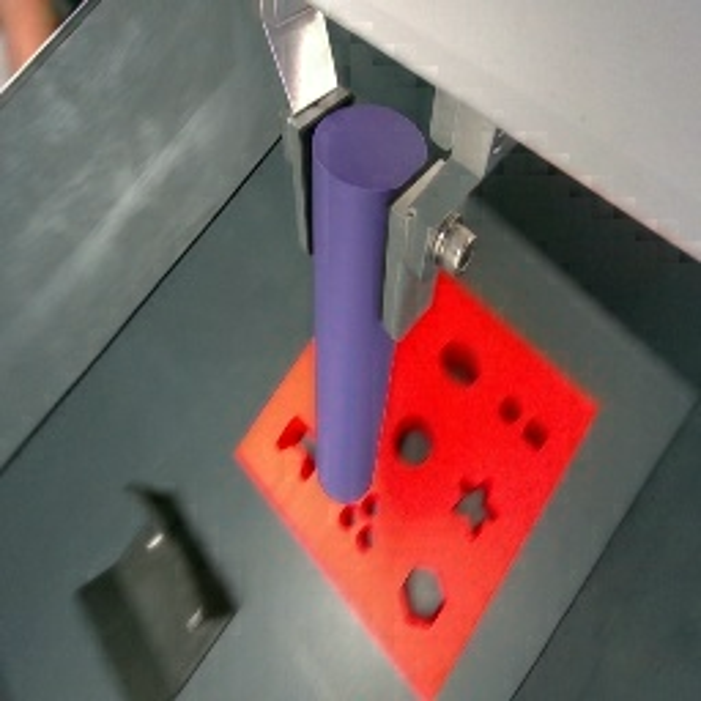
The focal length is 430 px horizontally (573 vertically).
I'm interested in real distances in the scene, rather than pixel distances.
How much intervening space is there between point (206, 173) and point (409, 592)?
425mm

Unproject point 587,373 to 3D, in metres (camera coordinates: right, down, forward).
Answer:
(0.240, 0.017, 0.416)

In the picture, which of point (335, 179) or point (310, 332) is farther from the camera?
point (310, 332)

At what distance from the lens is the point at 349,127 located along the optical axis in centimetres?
13.7

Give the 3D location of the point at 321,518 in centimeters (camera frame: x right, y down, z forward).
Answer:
(-1.8, 11.1, 37.6)

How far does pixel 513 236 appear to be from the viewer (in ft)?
1.527

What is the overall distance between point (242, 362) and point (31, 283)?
0.248 m

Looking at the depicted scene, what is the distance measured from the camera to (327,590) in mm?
407

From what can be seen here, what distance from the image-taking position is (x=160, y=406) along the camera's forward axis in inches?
19.22

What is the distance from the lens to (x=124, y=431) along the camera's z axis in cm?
48.8

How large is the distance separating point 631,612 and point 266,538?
1.043ft

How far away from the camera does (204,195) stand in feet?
1.735

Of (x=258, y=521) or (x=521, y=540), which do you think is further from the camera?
(x=258, y=521)

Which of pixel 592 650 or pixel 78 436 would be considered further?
pixel 78 436

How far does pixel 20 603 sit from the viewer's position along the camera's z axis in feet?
1.499

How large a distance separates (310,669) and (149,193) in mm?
430

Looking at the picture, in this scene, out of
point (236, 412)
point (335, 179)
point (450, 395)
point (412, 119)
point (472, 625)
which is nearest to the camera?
point (335, 179)

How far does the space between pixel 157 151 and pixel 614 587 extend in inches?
22.48

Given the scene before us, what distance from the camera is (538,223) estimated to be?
0.437 meters

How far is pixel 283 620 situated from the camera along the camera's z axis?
407 millimetres

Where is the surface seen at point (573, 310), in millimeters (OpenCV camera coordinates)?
(236, -30, 434)

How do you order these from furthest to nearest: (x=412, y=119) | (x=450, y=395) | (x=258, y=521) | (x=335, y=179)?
1. (x=412, y=119)
2. (x=258, y=521)
3. (x=450, y=395)
4. (x=335, y=179)

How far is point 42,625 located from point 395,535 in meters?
0.385
